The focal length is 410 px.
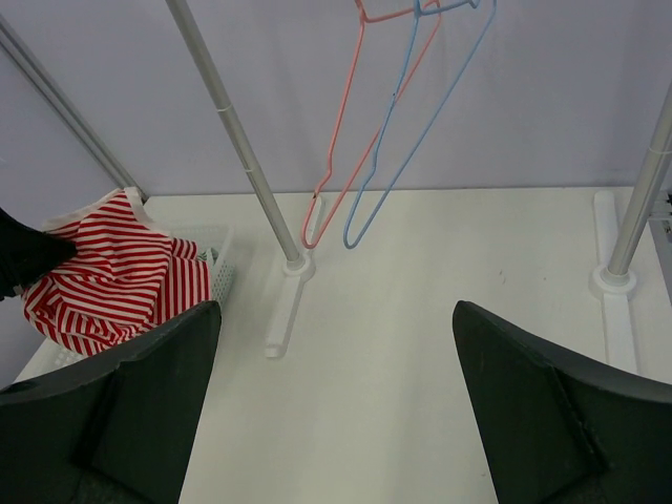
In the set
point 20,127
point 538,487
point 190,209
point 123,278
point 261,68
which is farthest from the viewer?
point 190,209

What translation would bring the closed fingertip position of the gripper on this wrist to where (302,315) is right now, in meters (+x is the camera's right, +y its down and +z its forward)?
(-0.063, 0.083, 0.569)

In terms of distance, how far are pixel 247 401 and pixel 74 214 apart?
367mm

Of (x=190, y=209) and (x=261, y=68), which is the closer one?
(x=261, y=68)

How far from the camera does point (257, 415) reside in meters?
0.619

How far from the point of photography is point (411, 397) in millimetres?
579

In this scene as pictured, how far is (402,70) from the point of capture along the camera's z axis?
64.1 centimetres

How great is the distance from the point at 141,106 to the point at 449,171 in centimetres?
64.5

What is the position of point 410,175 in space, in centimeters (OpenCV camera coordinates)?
(14.1, -16.3, 82.9)

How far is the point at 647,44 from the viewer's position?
548mm

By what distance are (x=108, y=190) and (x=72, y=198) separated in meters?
0.098

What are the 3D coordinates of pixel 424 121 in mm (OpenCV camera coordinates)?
(149, -238, 721)

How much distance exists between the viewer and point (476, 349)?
12.6 cm

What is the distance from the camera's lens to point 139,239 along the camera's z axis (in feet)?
1.516

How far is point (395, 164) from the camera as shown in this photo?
0.813 meters

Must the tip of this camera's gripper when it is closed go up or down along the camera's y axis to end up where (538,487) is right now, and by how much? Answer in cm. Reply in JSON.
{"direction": "down", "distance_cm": 3.1}

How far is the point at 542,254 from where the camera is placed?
0.676 metres

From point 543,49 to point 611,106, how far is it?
0.483ft

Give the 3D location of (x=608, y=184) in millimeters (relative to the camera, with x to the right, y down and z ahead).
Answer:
(483, -130, 733)

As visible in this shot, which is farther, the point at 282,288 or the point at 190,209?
the point at 190,209

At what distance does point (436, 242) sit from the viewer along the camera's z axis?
2.454 ft

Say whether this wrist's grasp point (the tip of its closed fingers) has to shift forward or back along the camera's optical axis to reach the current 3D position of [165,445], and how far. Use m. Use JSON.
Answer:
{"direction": "back", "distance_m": 0.045}

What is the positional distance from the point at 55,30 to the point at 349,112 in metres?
0.564

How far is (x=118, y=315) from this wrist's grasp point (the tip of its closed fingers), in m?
0.378

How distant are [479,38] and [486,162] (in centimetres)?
23.1

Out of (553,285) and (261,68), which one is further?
(261,68)

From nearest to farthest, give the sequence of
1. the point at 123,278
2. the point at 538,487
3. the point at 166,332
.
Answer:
the point at 538,487 < the point at 166,332 < the point at 123,278
